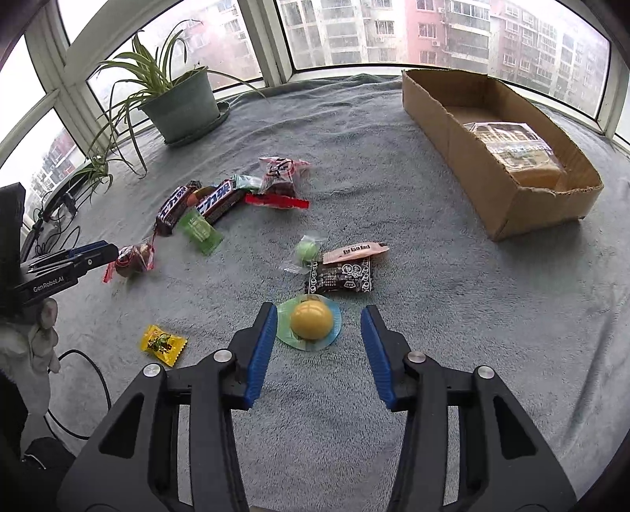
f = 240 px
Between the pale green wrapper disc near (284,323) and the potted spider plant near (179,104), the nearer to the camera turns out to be the pale green wrapper disc.
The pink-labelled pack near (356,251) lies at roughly 176mm from the camera.
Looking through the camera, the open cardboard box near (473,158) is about 164mm away.
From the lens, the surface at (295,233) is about 210mm away.
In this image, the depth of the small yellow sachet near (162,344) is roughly 165mm.
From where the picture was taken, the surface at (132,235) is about 264mm away.
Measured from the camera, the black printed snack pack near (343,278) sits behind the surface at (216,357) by 95mm.
